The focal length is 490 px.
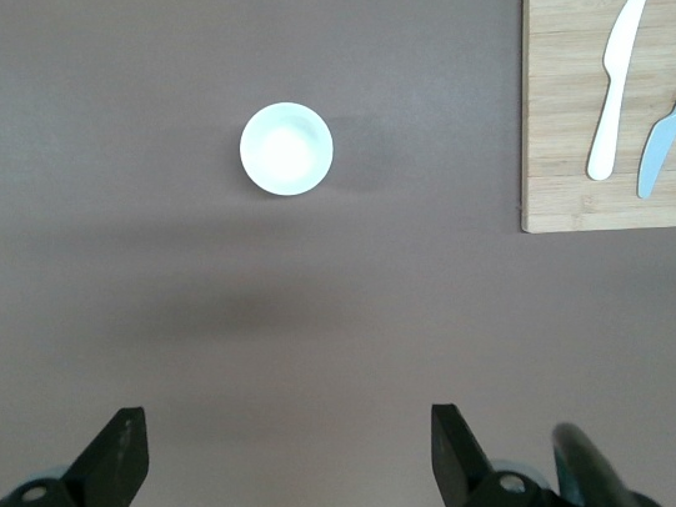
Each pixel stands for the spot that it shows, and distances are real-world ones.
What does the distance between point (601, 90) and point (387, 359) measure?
13.14 inches

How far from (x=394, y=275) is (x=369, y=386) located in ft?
0.408

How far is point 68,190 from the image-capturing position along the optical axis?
480 mm

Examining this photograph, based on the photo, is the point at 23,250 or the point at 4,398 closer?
the point at 23,250

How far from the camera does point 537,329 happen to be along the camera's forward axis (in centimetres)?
51.2

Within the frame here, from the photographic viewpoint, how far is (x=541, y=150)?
1.519 ft

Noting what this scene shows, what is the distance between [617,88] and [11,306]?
2.125ft

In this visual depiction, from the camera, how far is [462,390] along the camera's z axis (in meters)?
0.525

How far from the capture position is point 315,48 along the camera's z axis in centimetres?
45.6

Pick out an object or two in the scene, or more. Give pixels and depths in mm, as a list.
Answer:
- cutting board (567,99): 454 mm
- white knife (616,85): 451 mm

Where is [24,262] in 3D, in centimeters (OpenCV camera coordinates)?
(-33.0, 1.0, 49.4)

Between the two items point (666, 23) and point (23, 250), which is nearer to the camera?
point (666, 23)

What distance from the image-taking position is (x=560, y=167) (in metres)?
0.466

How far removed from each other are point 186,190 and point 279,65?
154 mm

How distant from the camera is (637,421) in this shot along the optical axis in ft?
1.750

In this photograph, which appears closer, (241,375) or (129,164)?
(129,164)

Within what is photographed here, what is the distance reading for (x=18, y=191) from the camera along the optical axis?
0.479 metres

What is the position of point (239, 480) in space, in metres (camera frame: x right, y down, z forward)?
(-0.111, 0.254, 0.544)
